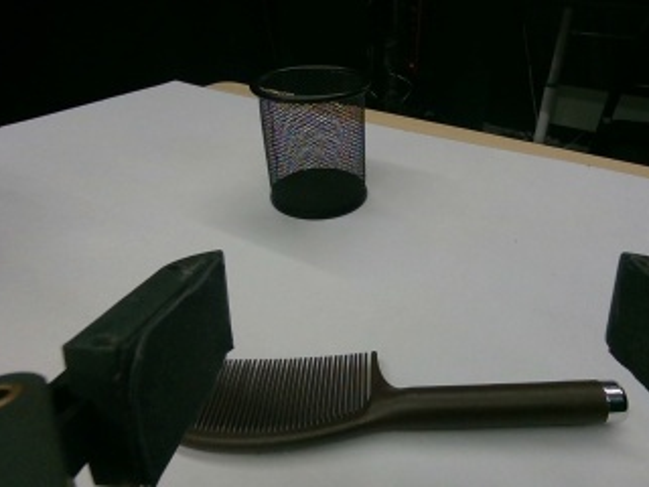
Input: How far should the jaws open to grab the cup at (x=311, y=122), in centimetres?
Output: 7.5 centimeters
